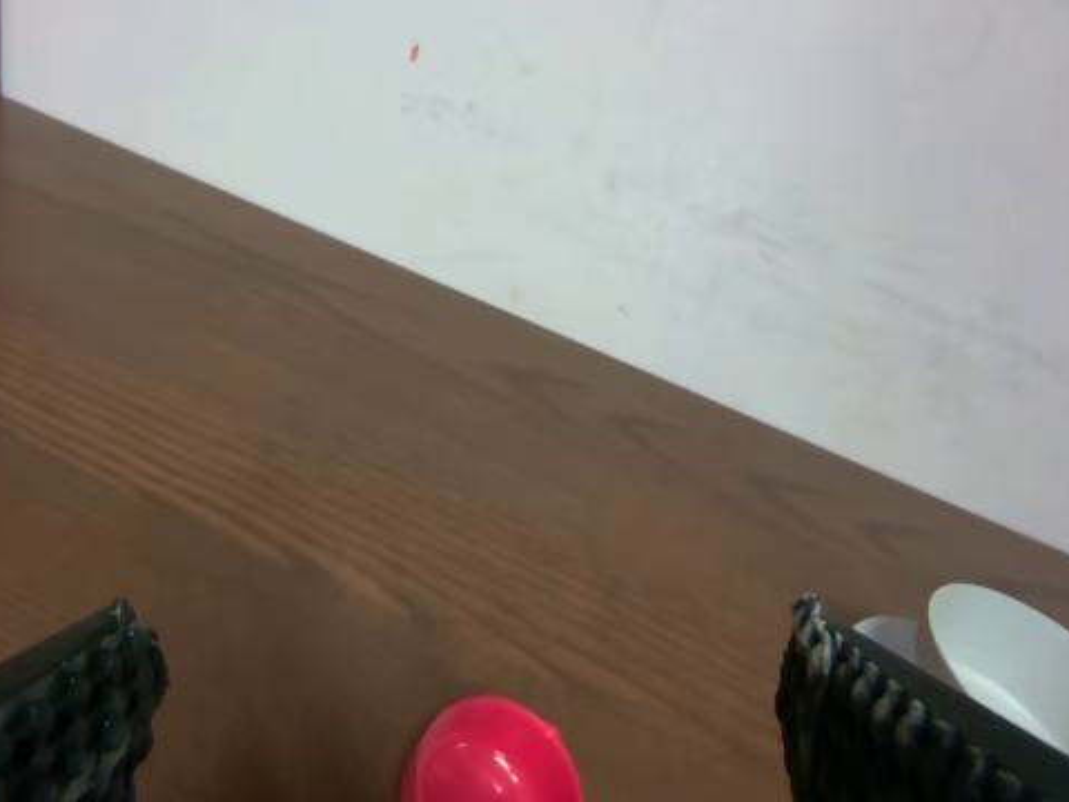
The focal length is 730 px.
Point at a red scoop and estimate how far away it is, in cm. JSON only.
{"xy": [488, 758], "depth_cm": 27.5}
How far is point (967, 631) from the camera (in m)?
0.36
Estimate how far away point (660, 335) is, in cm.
62.0
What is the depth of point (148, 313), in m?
0.45
